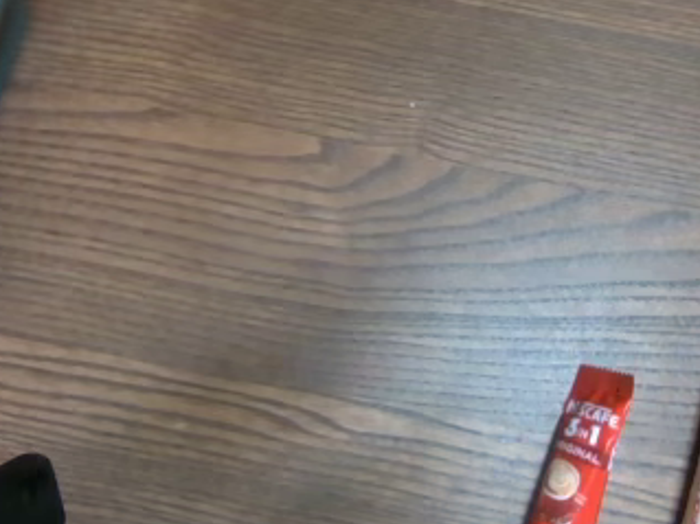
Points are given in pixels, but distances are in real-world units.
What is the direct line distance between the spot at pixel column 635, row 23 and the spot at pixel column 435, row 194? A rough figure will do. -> roughly 14 cm
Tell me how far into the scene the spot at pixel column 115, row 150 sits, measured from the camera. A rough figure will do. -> roughly 36 cm
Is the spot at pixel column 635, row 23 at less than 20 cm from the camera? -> no
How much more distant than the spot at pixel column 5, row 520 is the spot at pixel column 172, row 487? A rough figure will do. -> roughly 24 cm
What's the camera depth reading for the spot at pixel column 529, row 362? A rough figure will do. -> roughly 33 cm
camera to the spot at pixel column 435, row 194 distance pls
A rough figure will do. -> roughly 35 cm
